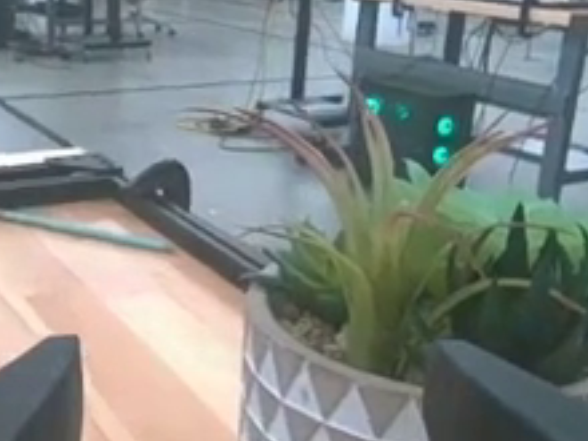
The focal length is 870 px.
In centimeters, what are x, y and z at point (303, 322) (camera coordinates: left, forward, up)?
(-0.2, 29.5, -3.5)

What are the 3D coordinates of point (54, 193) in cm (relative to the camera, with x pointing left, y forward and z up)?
(22.2, 78.0, 2.5)

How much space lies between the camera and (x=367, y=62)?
12.292 ft

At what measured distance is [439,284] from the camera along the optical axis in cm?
26.8

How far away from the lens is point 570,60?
3.052 m

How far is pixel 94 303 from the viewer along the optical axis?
1.899 feet

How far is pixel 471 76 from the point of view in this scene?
3.592 metres

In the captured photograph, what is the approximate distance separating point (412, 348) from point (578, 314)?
4.8 cm

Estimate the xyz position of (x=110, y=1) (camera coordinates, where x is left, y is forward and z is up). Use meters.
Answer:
(1.034, 4.791, 1.226)

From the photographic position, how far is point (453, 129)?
3.664 meters

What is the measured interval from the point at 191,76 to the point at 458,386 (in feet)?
15.238

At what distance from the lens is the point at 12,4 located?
477.2 cm

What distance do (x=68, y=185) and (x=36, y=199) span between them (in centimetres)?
3.3

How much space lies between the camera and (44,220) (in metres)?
0.724

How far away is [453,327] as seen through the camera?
10.50 inches
